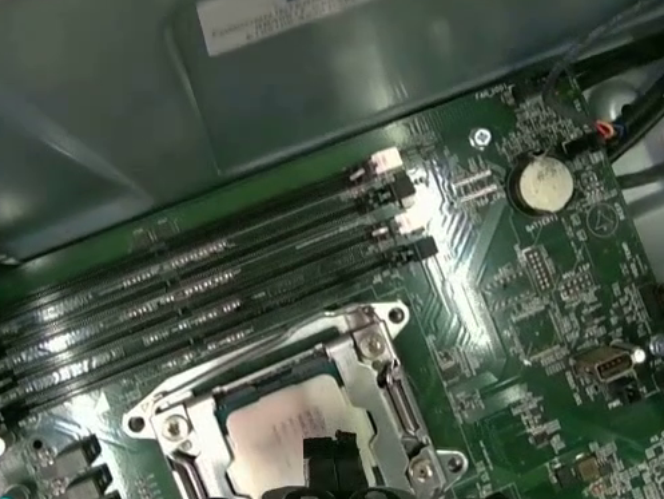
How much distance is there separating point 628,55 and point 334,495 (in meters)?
0.206

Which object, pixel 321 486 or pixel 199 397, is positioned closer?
pixel 321 486

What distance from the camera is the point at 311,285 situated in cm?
17.9

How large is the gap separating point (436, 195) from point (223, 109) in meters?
0.102

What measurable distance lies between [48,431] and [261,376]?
0.072m

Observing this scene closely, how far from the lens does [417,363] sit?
0.610 ft

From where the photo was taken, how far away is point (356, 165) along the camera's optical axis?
0.596 ft

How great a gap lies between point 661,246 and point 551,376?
74mm

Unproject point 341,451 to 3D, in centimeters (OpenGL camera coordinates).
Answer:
(0.2, -5.5, -14.4)

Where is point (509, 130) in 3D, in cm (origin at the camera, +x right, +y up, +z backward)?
(6.4, 4.3, -19.4)

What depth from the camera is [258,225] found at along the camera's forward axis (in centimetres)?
17.7

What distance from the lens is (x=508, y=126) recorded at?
194mm

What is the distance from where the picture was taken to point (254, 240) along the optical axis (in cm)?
17.7

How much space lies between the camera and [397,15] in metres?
0.093

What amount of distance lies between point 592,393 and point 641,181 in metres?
0.087

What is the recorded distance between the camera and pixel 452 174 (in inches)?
7.50

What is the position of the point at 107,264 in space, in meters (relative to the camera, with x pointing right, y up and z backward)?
(-0.074, -0.005, -0.170)

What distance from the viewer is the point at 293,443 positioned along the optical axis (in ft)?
0.562

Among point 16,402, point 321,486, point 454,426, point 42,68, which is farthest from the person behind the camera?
point 454,426

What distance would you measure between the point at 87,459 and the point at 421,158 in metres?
0.149

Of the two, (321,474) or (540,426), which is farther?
(540,426)

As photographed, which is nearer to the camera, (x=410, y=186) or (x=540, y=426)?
(x=410, y=186)

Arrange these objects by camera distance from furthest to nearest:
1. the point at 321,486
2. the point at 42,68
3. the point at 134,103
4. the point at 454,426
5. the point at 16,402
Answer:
the point at 454,426
the point at 16,402
the point at 321,486
the point at 134,103
the point at 42,68
